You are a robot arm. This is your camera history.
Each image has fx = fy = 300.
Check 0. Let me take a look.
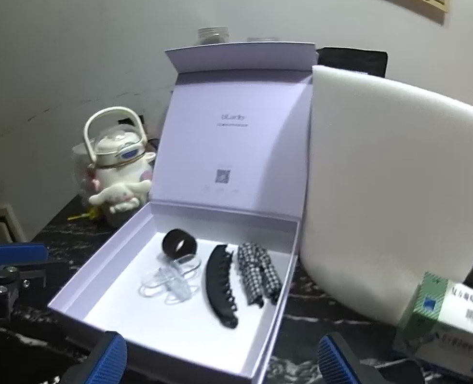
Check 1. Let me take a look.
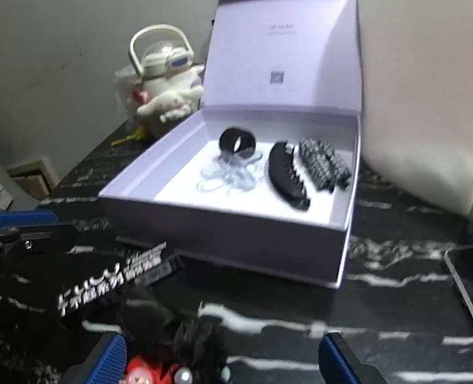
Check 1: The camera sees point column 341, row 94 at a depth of 13.7 in.
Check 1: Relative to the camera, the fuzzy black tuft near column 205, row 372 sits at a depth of 5.5 in.
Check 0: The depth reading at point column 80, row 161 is 18.5 in.
